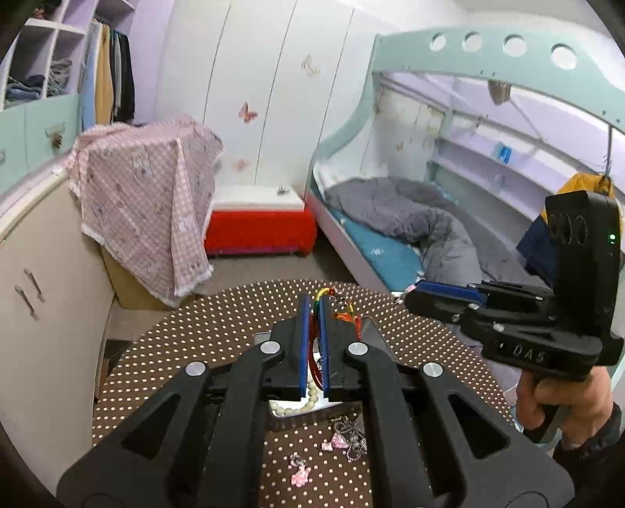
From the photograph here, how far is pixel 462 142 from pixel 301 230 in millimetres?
1534

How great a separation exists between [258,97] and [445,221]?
127.1cm

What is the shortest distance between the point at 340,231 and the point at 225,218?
63.8 centimetres

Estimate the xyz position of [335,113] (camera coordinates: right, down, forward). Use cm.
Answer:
(15.6, -95.5, 144.5)

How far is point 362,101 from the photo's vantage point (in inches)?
56.17

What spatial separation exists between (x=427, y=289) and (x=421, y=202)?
4.759 ft

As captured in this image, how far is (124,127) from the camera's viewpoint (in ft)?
2.412

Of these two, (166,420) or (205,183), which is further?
(205,183)

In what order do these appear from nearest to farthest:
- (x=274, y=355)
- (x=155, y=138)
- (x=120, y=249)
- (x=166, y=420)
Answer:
1. (x=166, y=420)
2. (x=274, y=355)
3. (x=155, y=138)
4. (x=120, y=249)

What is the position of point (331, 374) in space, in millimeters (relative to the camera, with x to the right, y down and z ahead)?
(6, 40, 72)

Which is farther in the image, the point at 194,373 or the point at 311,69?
the point at 311,69

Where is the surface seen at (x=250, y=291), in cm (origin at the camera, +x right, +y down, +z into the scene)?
(-9.6, 5.9, 36.8)

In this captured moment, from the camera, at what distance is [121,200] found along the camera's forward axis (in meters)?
0.673

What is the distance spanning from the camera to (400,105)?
59.76 inches

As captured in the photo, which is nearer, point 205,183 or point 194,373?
point 194,373

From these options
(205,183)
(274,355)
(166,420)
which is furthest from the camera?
(205,183)

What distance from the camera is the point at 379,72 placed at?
50.49 inches

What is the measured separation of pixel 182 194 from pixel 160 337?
61.9 centimetres

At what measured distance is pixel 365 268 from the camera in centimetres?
108.4

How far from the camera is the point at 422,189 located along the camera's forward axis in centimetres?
150.3

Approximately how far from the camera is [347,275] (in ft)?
5.221

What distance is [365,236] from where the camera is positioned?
119.0 cm

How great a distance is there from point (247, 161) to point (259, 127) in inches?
9.43
